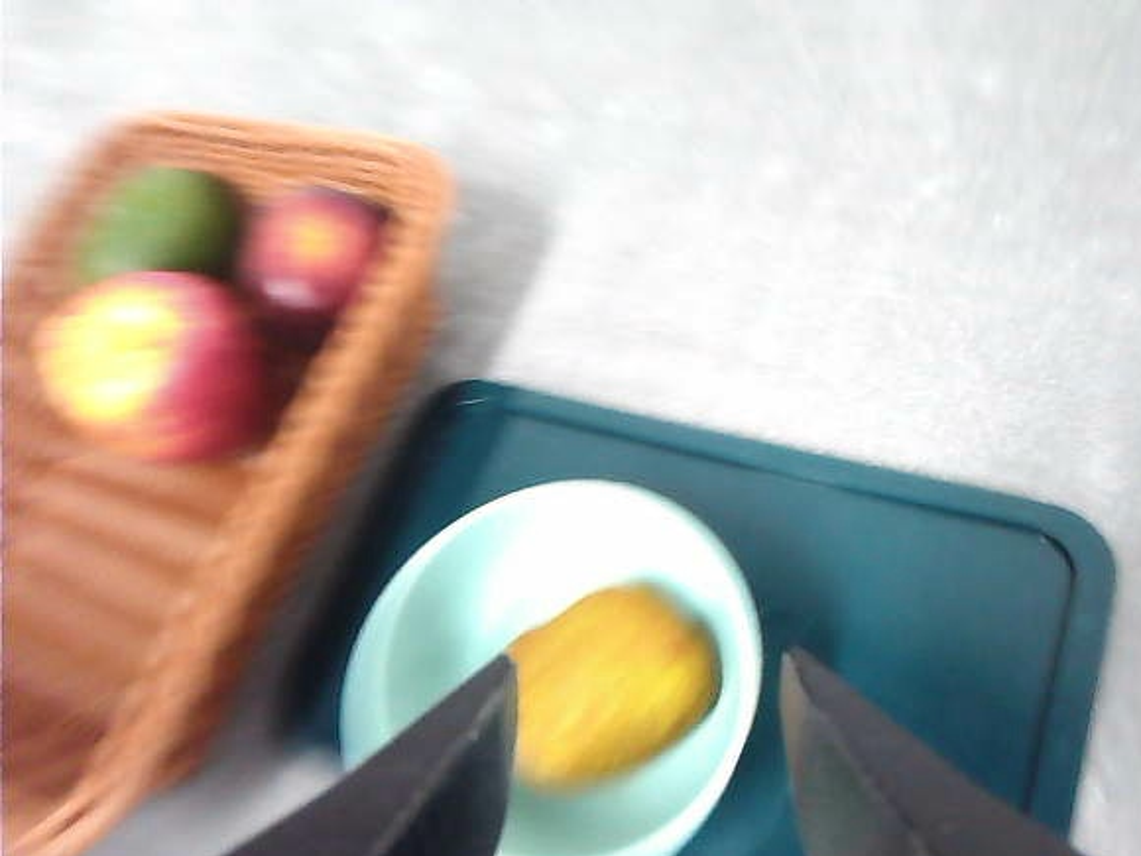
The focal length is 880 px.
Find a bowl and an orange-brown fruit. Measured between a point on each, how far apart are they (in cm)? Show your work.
Bowl: at (423, 660), depth ≈ 28.7 cm
Orange-brown fruit: at (612, 681), depth ≈ 26.6 cm
Gap across the image ≈ 6.2 cm
Depth gap = 28.7 - 26.6 = 2.1 cm
Straight-line distance = √(gap across the image² + depth gap²) = √(6.2² + 2.1²) = 6.5 cm
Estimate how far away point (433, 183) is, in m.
0.340
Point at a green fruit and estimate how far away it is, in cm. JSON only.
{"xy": [168, 221], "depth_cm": 36.4}
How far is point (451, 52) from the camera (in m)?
0.472
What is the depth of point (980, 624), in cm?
28.9
